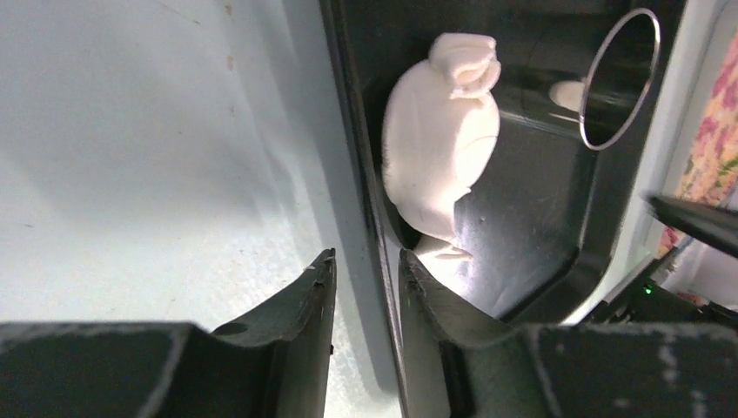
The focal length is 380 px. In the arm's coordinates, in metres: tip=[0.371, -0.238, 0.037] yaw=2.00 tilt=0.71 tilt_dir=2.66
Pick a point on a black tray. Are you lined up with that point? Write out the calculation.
Black tray: pixel (539, 212)
Where the gripper would land if it went straight down: (334, 230)
Gap right in the image ≈ 0.169 m
Gap up in the image ≈ -0.041 m (measured parallel to the ground, though from here the point appears above the landing spot)
Image right, in the arm's axes = (cos(yaw), sin(yaw)) = (cos(2.00), sin(2.00)) = (-0.416, 0.909)
Image up, in the arm's axes = (-sin(yaw), cos(yaw)) = (-0.909, -0.416)
Move = gap right × image right + gap up × image up = 0.169 × (-0.416, 0.909) + (-0.041) × (-0.909, -0.416) = (-0.033, 0.171) m
New position = tip + move = (0.371, -0.238) + (-0.033, 0.171) = (0.338, -0.067) m
Length of the move = √((-0.033)² + 0.171²) = 0.174 m
Lined up (within 0.02 m)? 0.174 ≥ 0.02, so no
